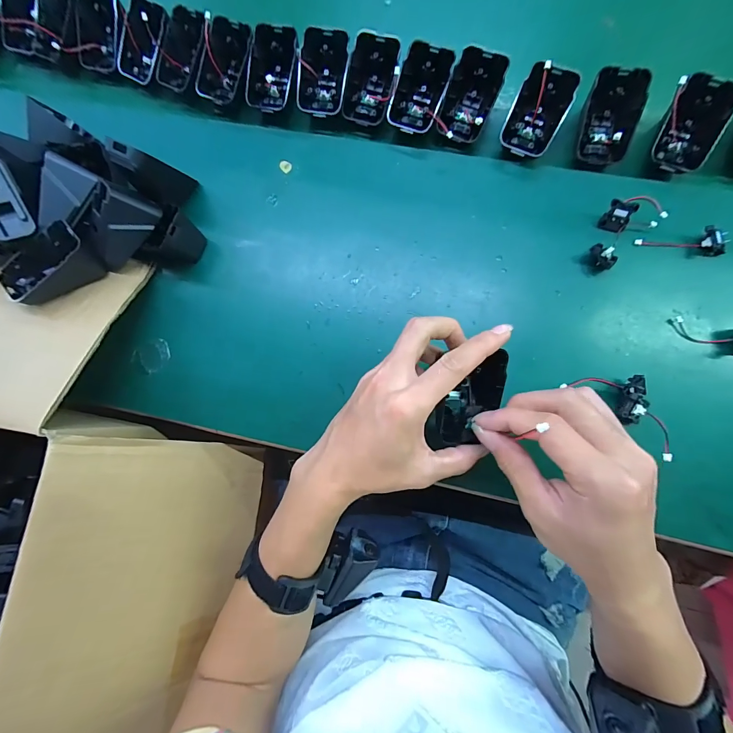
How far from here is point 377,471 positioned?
0.22m

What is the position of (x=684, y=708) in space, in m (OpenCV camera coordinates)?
(0.199, 0.214, 0.218)

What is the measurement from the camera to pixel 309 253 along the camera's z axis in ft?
1.08

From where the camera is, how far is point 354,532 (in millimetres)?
300

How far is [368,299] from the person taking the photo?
1.045 feet

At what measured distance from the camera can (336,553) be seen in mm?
294

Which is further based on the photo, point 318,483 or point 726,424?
point 726,424

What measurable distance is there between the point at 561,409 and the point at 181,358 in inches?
12.58

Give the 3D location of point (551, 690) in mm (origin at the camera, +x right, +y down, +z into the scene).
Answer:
(165, 287, 310)

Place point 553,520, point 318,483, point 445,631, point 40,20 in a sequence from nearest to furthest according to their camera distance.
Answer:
point 553,520
point 318,483
point 445,631
point 40,20

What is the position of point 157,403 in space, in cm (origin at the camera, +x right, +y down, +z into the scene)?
(-19.8, 3.5, 33.0)

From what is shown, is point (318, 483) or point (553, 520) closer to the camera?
point (553, 520)

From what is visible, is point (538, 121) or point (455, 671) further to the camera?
point (538, 121)

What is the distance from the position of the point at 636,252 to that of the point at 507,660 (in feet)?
1.22

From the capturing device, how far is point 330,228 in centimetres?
33.2

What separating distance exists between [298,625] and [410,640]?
0.318ft

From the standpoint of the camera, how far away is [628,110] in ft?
1.01

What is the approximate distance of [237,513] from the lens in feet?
1.13

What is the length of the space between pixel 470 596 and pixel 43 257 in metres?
0.50

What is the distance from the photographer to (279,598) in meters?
0.26

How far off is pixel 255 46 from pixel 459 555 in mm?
560

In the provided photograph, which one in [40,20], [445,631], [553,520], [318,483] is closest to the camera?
[553,520]

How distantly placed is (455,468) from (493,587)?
23.1 centimetres
